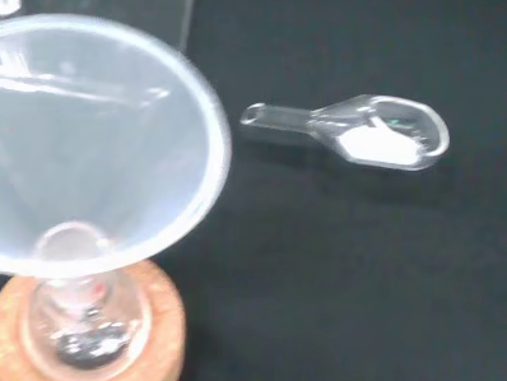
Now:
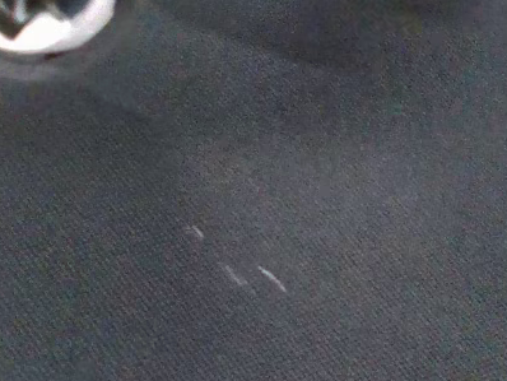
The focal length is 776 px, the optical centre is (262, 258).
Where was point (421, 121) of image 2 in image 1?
[475, 219]
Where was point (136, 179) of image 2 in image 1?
[388, 256]
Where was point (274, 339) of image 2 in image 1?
[448, 299]
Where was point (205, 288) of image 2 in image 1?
[421, 287]
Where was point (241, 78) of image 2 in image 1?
[410, 216]
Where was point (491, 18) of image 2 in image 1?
[489, 176]
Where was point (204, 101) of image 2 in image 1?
[400, 226]
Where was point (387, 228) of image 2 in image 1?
[474, 258]
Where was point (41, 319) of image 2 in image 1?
[375, 305]
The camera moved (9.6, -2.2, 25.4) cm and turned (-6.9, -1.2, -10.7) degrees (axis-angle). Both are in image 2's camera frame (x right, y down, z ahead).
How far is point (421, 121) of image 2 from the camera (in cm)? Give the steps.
Same point in image 1: (475, 219)
Lens distortion: small
With the camera's turn undone = (475, 219) rotated by (6.9, 1.2, 10.7) degrees = (507, 167)
Disparity in x = 507 - 421 = 86 px
Pixels from centre = 507 - 262 = 245 px
Depth = (focal length * move right - pixels from centre * move ahead) / disparity = (776 * 9.6 - 245 * 25.4) / 86 = (7449.6 - 6223) / 86 = 1226.6 / 86 = 14.3 cm
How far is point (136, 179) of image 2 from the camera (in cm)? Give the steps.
Same point in image 1: (388, 256)
Lens distortion: small
With the camera's turn undone = (388, 256) rotated by (6.9, 1.2, 10.7) degrees = (412, 188)
Disparity in x = 412 - 136 = 276 px
Pixels from centre = 412 - 262 = 150 px
Depth = (focal length * move right - pixels from centre * move ahead) / disparity = (776 * 9.6 - 150 * 25.4) / 276 = (7449.6 - 3810) / 276 = 3639.6 / 276 = 13.2 cm
